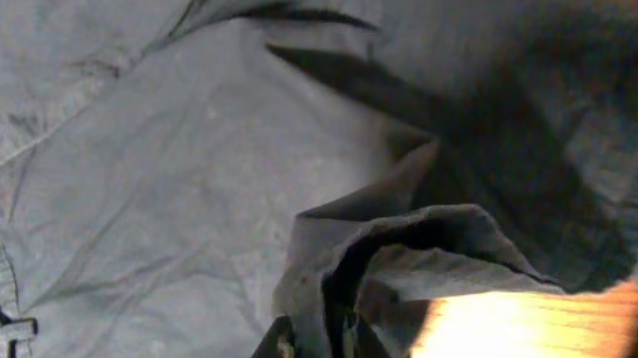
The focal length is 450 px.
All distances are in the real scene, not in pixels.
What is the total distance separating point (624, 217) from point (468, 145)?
0.241 ft

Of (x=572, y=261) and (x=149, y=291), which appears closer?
(x=572, y=261)

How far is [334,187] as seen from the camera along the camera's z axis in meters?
0.235

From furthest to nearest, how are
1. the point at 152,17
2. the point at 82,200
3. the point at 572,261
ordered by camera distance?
1. the point at 82,200
2. the point at 152,17
3. the point at 572,261

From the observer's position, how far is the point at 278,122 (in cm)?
24.5

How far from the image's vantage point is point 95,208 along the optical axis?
0.957 ft

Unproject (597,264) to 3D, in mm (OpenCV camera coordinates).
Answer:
(125, 38, 197)

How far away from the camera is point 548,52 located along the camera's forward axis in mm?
208

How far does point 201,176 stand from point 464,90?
0.155 metres

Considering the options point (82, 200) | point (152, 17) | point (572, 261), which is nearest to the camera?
point (572, 261)

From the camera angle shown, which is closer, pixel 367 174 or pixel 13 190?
pixel 367 174

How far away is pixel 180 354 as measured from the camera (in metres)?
0.275

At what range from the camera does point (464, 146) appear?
0.719 ft

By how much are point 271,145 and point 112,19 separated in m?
0.135

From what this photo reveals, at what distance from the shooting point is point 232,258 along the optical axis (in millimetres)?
259

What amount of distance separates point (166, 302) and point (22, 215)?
0.432ft

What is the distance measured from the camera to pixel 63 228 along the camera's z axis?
0.986ft

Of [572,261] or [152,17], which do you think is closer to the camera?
[572,261]

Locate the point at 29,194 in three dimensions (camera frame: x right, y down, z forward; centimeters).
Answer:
(-20.2, 1.1, 30.7)

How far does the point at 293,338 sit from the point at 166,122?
21.8 cm

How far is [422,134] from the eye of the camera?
0.220 metres

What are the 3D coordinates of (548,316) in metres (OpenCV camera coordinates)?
(0.112, 0.067, 0.215)
